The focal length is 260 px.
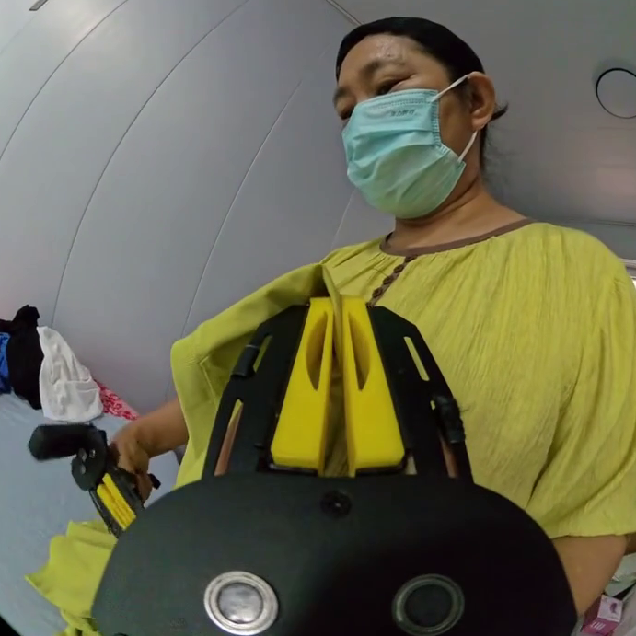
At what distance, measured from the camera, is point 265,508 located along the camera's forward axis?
47mm

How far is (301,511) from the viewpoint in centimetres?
4.7

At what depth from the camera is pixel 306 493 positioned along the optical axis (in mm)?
50

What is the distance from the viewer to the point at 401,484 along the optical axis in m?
0.051

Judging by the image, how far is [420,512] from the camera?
45 millimetres

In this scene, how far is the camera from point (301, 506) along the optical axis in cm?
4.8
